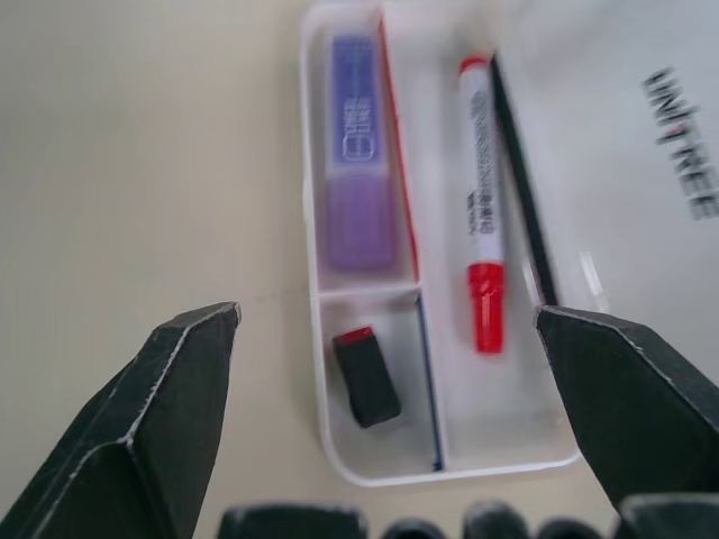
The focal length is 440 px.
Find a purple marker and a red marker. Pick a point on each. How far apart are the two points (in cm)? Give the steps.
Purple marker: at (361, 201), depth: about 17.7 cm
Red marker: at (485, 272), depth: about 16.5 cm
Gap in the image plane: about 5.4 cm
Depth gap = 17.7 - 16.5 = 1.2 cm
Distance = sqrt(gap in the image plane^2 + depth gap^2) = sqrt(5.4^2 + 1.2^2) = 5.5 cm
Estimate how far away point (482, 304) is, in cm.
16.3
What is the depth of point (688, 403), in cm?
6.0
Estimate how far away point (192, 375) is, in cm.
7.2
